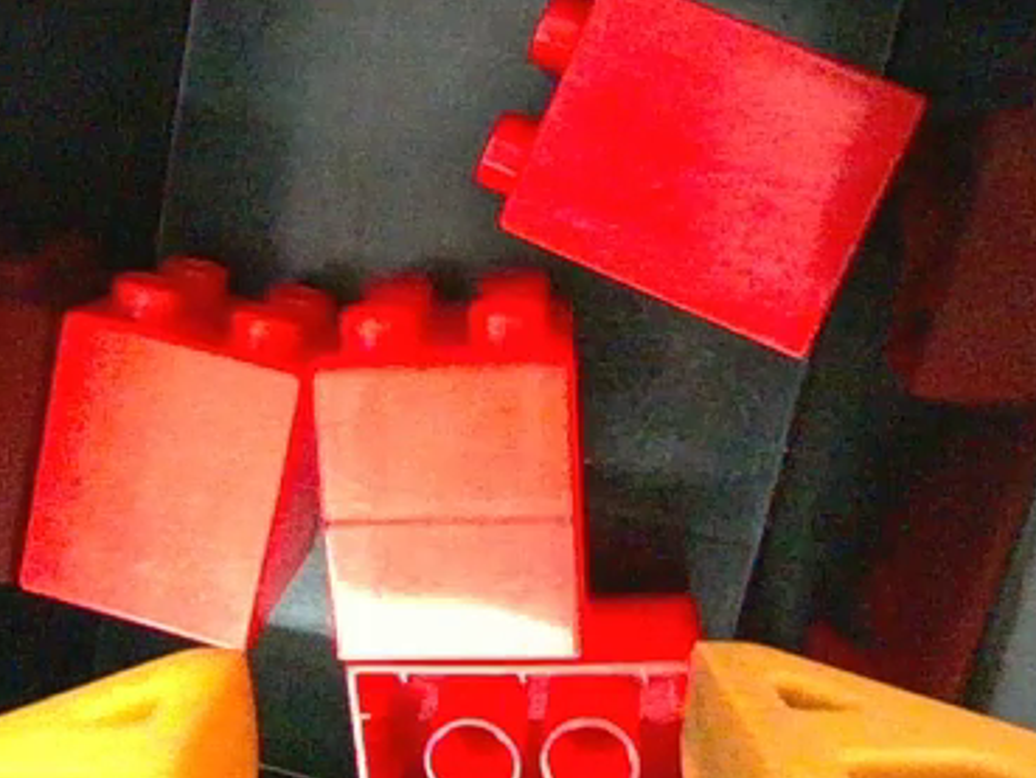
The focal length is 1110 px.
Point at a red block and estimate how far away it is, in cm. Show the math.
Position in the image: (706, 161)
Edge pixels: (553, 95), (863, 229)
Apparent span = √((863 − 553)² + (229 − 95)²) = 338 px
Real span ≈ 3.7 cm
Depth = focal length × real span / apparent span = 1110 × 3.7 / 338 = 12.2 cm
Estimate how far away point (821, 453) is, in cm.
14.0
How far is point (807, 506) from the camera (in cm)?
14.3
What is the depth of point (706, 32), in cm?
12.1
